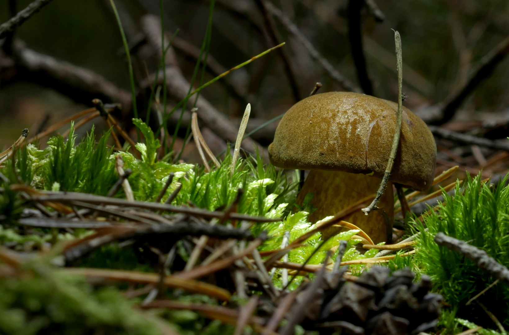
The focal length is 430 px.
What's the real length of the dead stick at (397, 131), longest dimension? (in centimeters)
5.5 centimetres

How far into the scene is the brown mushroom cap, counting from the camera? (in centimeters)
14.1 centimetres

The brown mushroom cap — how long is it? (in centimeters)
5.4 centimetres

